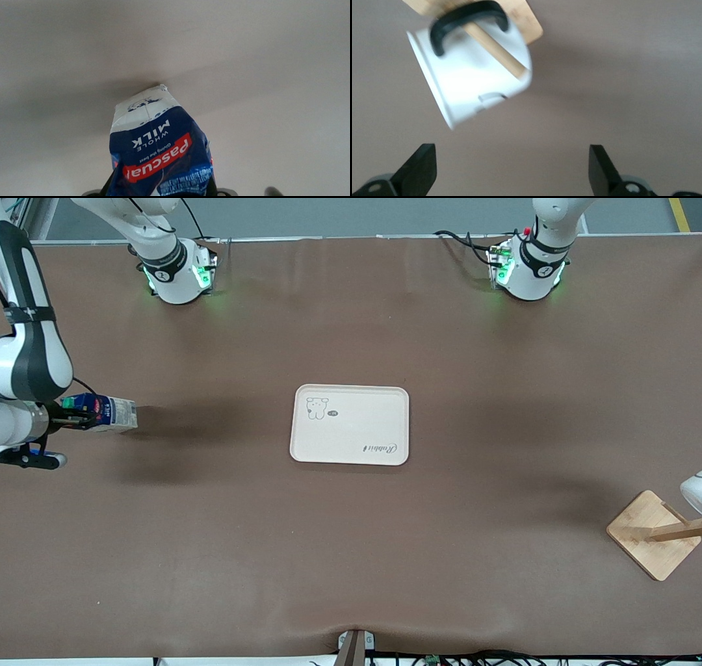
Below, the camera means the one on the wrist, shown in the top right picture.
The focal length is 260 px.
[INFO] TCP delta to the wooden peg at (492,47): 16 millimeters to the left, 70 millimeters up, 28 millimeters forward
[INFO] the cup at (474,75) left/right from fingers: 35 millimeters to the left
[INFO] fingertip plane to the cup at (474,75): 56 millimeters
